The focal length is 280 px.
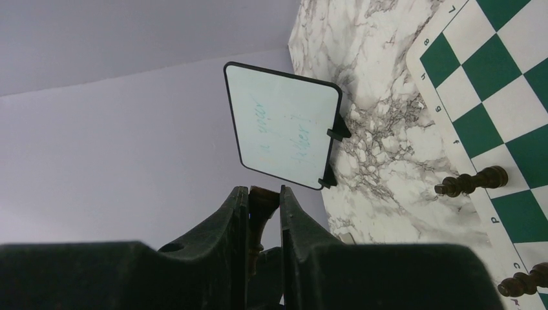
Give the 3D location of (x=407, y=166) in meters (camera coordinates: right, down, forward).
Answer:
(0.164, 0.011, 0.346)

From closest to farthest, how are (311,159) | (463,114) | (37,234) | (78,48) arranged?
(463,114) < (311,159) < (78,48) < (37,234)

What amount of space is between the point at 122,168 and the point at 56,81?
287 millimetres

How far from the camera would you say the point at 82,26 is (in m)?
0.576

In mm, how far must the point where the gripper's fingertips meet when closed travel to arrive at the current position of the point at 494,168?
193

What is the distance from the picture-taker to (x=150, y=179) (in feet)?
2.477

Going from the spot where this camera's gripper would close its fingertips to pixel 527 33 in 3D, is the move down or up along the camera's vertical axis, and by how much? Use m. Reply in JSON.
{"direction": "up", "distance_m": 0.101}

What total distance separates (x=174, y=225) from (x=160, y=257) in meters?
0.776

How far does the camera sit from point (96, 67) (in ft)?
2.356

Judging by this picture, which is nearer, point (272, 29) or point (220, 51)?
point (272, 29)

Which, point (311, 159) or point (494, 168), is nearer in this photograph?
point (494, 168)

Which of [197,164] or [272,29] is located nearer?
[272,29]

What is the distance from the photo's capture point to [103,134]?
29.64 inches

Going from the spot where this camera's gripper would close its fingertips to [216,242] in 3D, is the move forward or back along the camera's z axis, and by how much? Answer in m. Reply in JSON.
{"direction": "back", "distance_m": 0.074}

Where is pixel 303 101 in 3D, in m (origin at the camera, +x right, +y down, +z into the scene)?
(0.048, -0.094, 0.478)

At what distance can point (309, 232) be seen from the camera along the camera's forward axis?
0.084m

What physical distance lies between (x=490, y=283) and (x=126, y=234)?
2.764 feet

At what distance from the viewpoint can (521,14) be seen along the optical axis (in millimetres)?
184

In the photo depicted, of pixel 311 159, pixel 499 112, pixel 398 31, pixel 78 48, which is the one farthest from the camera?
pixel 78 48

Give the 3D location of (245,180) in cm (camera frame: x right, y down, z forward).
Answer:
(-8.3, 6.5, 78.0)

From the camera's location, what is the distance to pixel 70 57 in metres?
0.659

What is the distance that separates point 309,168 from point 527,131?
428mm

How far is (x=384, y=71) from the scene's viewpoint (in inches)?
13.94

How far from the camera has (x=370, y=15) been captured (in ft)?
1.171

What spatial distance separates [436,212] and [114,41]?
72.1 centimetres

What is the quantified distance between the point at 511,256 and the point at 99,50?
819 millimetres

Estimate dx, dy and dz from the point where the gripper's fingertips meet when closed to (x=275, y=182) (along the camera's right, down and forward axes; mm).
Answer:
(6, 52, 638)
